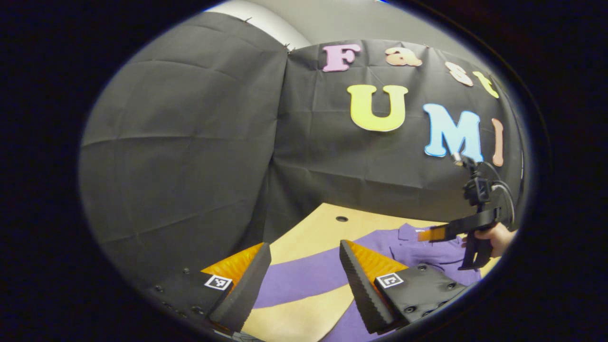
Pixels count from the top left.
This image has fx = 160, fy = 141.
closer: point (184, 193) or point (267, 179):
point (184, 193)
camera depth of point (276, 207):
111 cm
distance from camera to point (263, 99):
94 cm
camera depth of point (367, 159):
80 cm
